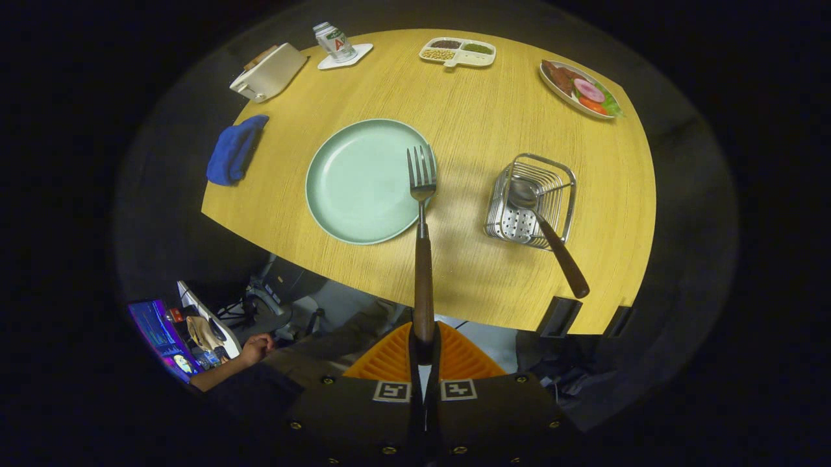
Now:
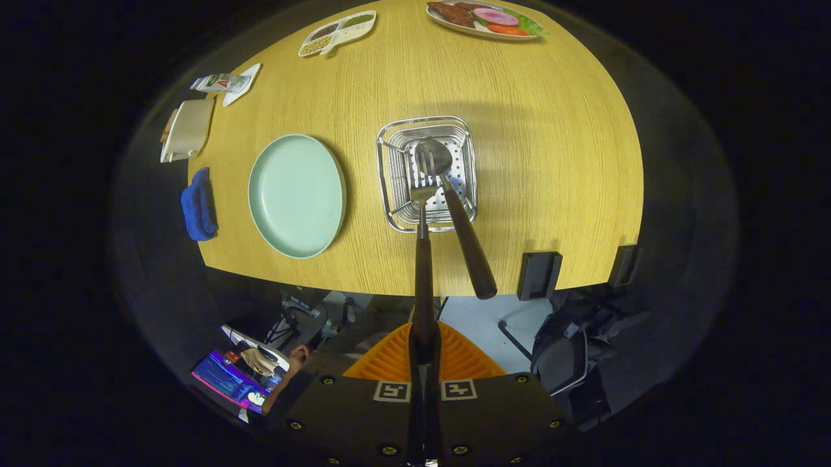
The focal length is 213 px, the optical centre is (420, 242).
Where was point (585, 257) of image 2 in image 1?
[594, 309]
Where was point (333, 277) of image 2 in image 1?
[364, 274]
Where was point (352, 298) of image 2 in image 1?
[326, 309]
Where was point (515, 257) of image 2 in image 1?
[547, 298]
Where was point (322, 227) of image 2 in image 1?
[386, 219]
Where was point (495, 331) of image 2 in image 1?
hidden
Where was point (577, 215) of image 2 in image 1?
[599, 271]
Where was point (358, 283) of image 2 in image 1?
[392, 290]
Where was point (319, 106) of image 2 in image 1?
[430, 112]
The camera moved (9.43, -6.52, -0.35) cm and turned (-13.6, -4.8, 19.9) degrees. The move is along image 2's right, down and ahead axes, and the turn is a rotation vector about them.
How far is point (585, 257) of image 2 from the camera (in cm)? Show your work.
Same point in image 1: (594, 309)
Lens distortion: too large to triangulate
Depth by eye ≈ 24.2 cm
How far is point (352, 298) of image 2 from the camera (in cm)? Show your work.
Same point in image 1: (326, 309)
Lens distortion: too large to triangulate
Depth by eye ≈ 137.1 cm
